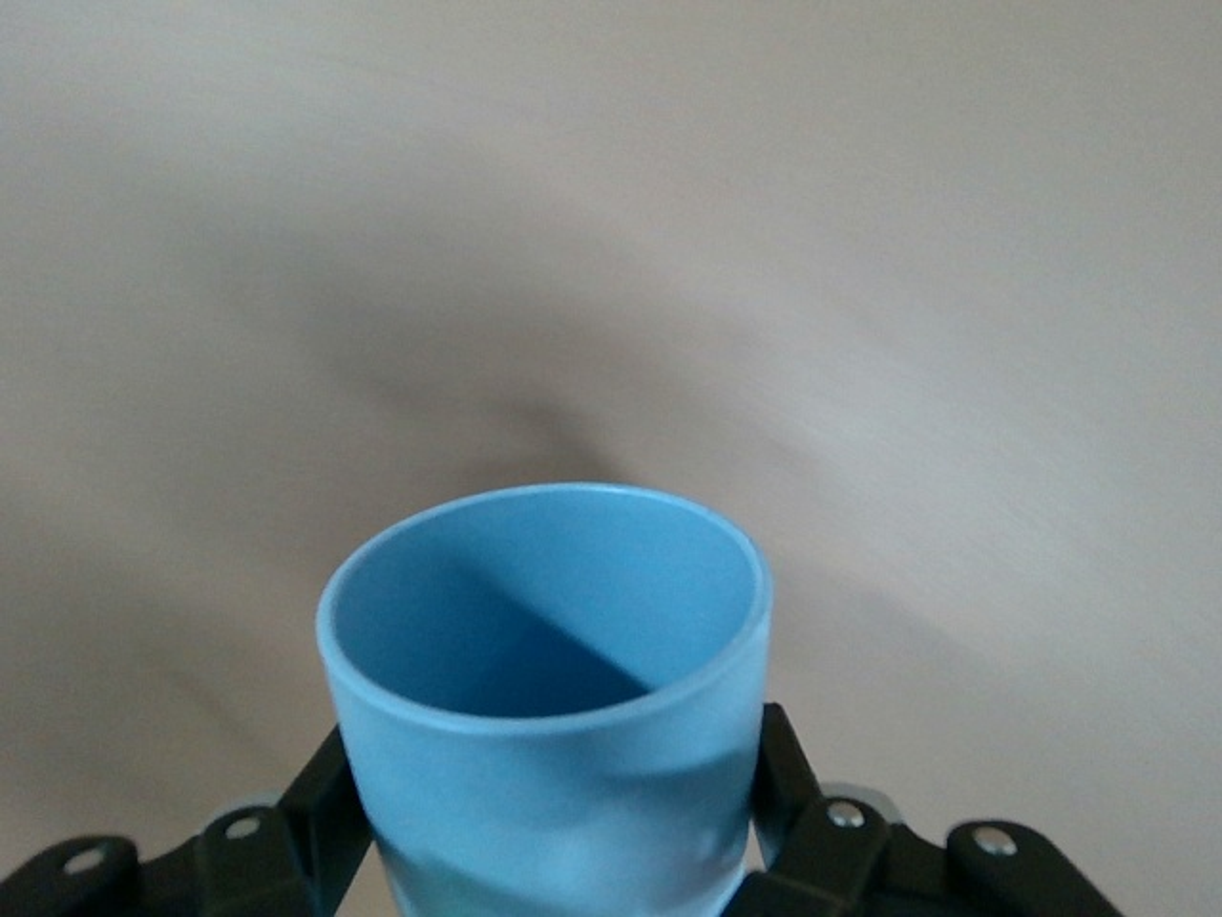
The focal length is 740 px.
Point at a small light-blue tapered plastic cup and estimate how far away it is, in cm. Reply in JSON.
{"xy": [545, 650], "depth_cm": 16.6}
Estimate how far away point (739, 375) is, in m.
0.228
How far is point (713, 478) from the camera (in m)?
0.233
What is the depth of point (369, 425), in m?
0.241
